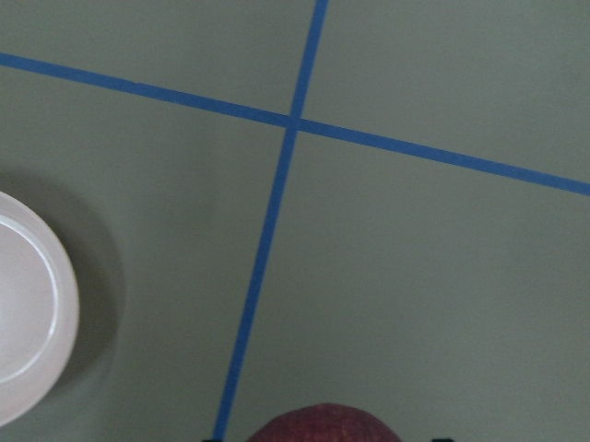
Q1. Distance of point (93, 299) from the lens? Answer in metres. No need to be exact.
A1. Depth: 0.35 metres.

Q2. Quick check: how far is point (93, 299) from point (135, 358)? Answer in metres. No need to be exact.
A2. Around 0.06 metres.

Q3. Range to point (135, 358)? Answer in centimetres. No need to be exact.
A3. 35 centimetres, roughly.

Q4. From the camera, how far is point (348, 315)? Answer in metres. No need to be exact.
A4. Approximately 0.36 metres.

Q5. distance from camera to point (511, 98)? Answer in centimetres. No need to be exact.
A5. 36 centimetres from the camera.

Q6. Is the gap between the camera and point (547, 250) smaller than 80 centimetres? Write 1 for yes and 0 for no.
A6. 1

